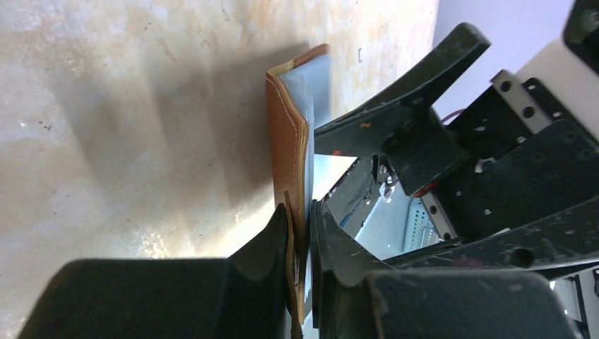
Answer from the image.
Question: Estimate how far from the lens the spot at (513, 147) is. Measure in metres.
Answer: 0.170

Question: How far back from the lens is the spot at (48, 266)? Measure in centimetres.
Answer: 10.7

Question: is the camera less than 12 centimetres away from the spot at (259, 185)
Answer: No

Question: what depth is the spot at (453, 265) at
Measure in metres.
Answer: 0.136

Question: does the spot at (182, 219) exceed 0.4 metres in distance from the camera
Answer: No

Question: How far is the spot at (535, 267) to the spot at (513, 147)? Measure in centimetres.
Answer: 7.3

